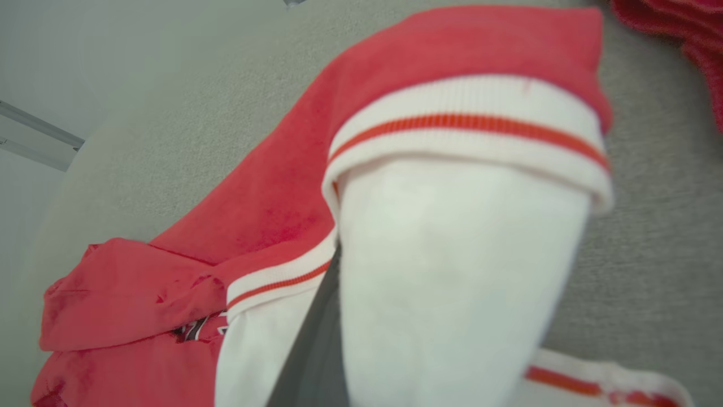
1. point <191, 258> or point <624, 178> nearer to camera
Point <624, 178>.
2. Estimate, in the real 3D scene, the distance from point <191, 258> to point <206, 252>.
Roughly 1.8 centimetres.
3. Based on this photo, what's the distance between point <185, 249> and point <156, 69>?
Roughly 84.3 centimetres.
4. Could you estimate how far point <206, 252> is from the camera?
Roughly 17.3 centimetres.
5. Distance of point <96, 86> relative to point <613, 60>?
Roughly 118.2 centimetres.
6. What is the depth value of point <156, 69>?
Roughly 76.2 centimetres.
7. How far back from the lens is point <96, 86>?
Roughly 80.9 centimetres.
